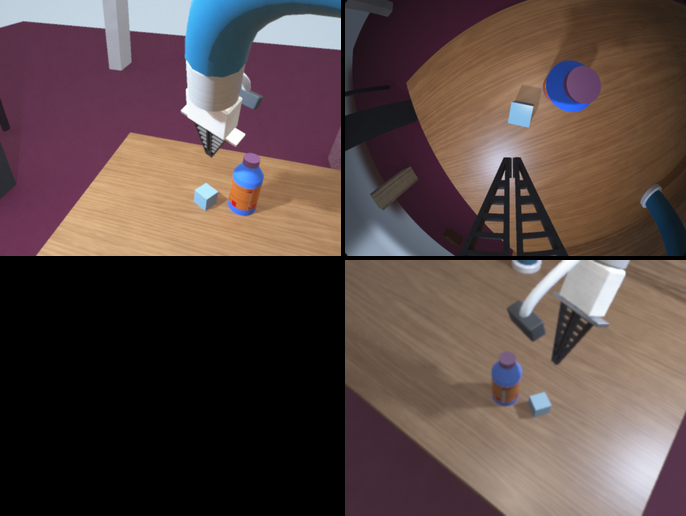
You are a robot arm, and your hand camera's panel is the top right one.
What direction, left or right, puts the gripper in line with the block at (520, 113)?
Right, I think.
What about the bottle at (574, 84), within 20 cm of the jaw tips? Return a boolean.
True
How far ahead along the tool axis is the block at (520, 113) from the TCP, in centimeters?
Still 10.4 cm.
